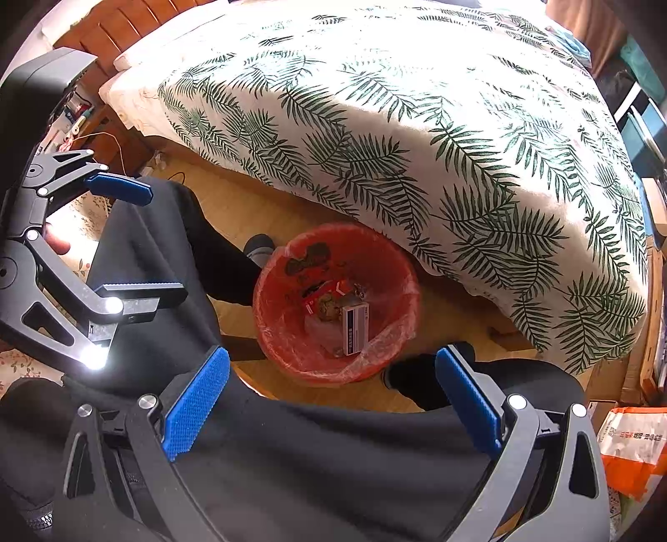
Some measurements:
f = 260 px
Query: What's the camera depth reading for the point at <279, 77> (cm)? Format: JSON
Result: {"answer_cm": 29.3}
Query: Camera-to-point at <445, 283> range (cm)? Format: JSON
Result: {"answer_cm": 73.3}
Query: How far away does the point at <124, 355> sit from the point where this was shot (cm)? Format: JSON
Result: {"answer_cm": 18.7}
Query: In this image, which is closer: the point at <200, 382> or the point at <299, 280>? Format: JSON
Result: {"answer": "point at <200, 382>"}
